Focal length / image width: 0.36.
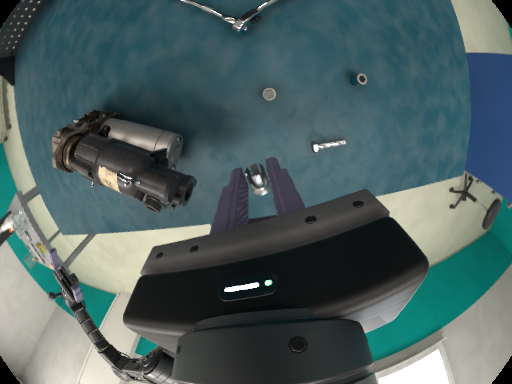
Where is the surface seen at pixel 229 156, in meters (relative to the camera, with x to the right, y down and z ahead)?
(-0.043, -0.058, 0.294)

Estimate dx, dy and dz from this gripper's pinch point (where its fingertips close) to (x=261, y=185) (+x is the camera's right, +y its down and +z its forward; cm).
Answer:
(0.5, 1.3, -1.0)

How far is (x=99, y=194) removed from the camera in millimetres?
349

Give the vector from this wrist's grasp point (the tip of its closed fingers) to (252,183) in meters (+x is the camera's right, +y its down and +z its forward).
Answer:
(-0.004, 0.011, -0.011)

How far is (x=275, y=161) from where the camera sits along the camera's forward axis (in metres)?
0.16

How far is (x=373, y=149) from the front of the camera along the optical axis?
271mm

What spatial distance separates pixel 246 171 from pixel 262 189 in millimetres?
23

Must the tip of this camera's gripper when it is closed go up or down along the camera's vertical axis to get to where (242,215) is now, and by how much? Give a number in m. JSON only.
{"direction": "down", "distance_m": 0.035}

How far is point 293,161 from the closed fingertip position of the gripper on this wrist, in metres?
0.13

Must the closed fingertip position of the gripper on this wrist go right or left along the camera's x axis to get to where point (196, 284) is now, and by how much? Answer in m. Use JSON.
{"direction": "left", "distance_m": 0.021}

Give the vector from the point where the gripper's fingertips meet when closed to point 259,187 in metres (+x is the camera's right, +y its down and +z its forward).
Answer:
(0.003, 0.014, -0.009)

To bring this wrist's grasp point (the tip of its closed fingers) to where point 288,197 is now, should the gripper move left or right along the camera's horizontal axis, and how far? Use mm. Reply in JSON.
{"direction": "right", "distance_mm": 18}

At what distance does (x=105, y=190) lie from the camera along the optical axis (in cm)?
34.2

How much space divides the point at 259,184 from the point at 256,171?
18 mm

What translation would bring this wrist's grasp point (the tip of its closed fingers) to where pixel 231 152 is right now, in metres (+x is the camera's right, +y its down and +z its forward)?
(-0.040, -0.045, 0.106)

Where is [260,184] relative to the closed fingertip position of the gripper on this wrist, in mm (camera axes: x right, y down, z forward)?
(4, 12, -11)

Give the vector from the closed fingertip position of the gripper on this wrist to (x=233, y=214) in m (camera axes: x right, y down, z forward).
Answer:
(-0.014, 0.032, -0.075)

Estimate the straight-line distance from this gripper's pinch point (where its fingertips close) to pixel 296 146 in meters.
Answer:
0.13

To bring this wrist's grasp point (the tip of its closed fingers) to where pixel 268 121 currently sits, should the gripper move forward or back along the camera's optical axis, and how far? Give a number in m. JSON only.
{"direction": "forward", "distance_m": 0.080}

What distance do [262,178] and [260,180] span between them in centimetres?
1.1
